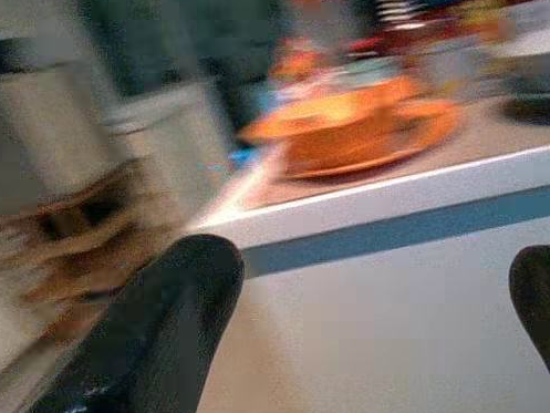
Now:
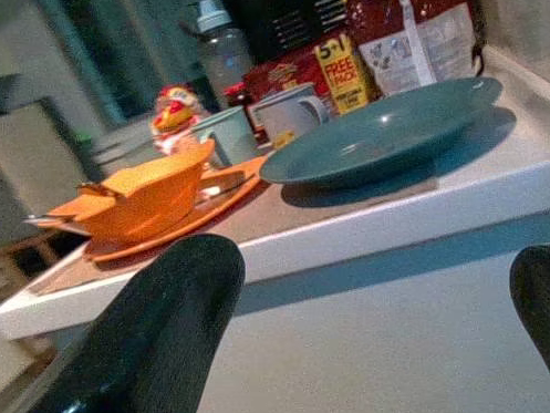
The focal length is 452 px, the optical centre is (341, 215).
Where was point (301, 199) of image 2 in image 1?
[541, 120]
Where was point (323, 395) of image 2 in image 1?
hidden
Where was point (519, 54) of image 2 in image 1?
out of view
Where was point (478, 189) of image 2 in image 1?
out of view
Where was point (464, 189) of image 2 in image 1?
out of view
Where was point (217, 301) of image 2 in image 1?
on the gripper
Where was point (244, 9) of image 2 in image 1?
out of view
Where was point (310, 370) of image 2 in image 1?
hidden
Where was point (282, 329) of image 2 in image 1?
[517, 242]
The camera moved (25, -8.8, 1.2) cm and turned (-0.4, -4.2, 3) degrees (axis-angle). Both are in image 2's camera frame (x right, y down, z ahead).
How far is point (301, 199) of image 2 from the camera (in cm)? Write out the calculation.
In image 1: (541, 120)
Lens distortion: small
Corrected for the turn = (541, 120) rotated by (0.4, 4.2, -3) degrees = (577, 102)
Shift in x = 577 - 301 = 276 px
Pixels from centre = 577 - 341 = 236 px
Depth = (focal length · move right - pixels from centre · move ahead) / shift = (452 · 25 - 236 · 1.2) / 276 = (11300 - 283.2) / 276 = 11016.8 / 276 = 39.9 cm
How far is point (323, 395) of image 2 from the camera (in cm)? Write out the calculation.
In image 1: hidden, so can't triangulate
Depth by eye ≈ 43.5 cm
